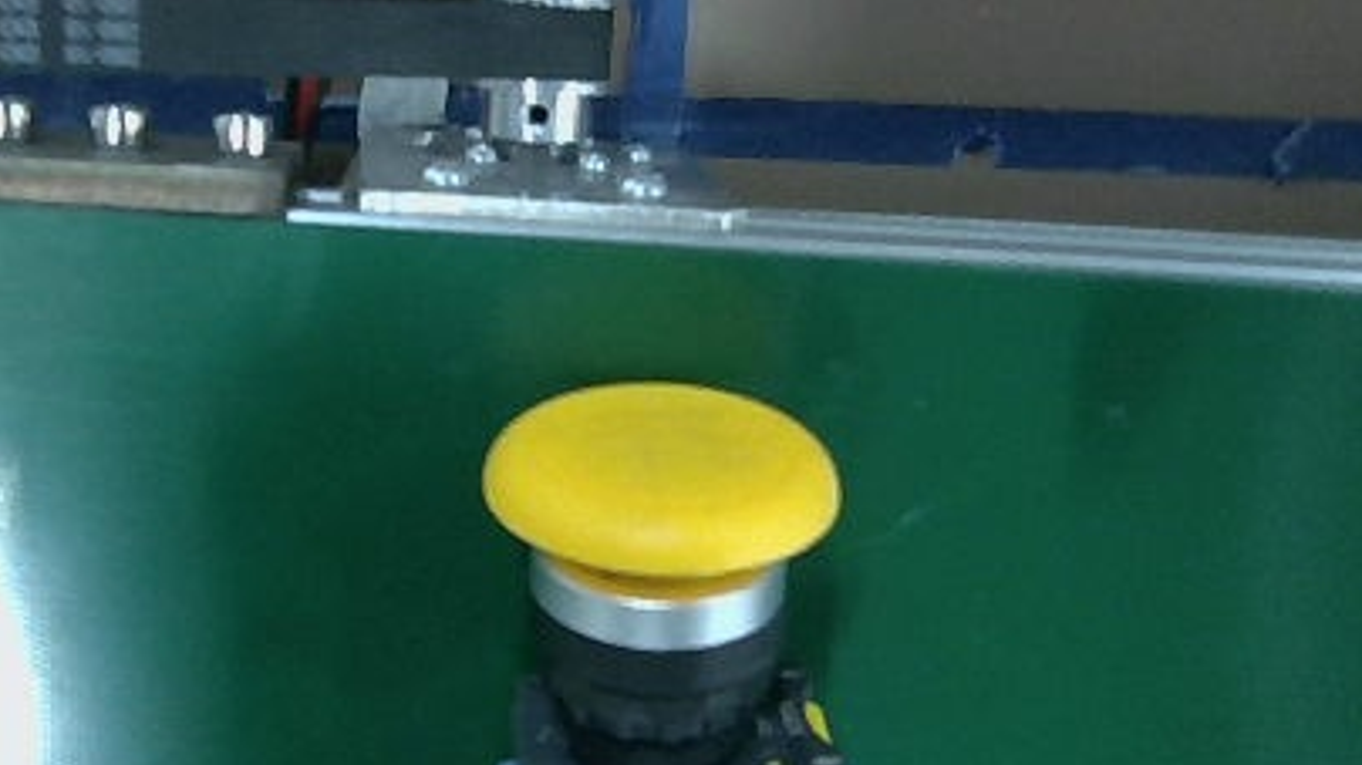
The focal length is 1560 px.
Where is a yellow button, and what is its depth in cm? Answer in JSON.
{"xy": [652, 480], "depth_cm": 18.0}
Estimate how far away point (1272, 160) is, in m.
0.259
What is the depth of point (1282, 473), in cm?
19.6
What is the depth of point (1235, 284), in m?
0.190
